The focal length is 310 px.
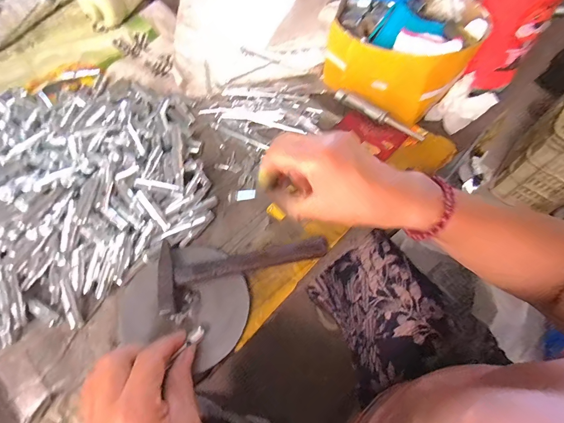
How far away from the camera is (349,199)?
0.273 m

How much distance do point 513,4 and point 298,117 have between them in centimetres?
29.8

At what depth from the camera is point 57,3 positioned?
22.14 inches

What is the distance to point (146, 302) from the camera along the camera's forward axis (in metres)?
0.315

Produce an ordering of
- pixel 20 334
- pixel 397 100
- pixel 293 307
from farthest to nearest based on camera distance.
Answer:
1. pixel 293 307
2. pixel 397 100
3. pixel 20 334

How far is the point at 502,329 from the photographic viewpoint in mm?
618

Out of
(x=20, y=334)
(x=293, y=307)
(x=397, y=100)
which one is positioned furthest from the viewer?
(x=293, y=307)

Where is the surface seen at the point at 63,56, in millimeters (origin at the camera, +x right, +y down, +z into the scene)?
(-355, -250, 529)

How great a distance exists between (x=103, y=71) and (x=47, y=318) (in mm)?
376

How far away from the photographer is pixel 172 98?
463 millimetres

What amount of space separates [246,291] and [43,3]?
0.608 m

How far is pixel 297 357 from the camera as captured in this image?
857 millimetres

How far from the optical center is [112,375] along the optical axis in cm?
22.4

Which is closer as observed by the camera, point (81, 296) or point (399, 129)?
point (81, 296)

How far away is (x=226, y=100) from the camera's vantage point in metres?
0.460

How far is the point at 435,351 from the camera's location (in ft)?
1.348

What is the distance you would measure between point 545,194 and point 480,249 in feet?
2.941

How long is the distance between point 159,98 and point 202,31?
6.29 inches

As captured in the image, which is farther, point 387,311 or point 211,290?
point 387,311

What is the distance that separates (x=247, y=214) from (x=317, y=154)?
0.456 ft

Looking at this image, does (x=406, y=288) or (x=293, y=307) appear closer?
(x=406, y=288)

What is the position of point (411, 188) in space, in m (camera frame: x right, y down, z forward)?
(0.116, -0.020, 0.283)

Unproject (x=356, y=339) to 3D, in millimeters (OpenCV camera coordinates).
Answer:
(110, 189, 451)
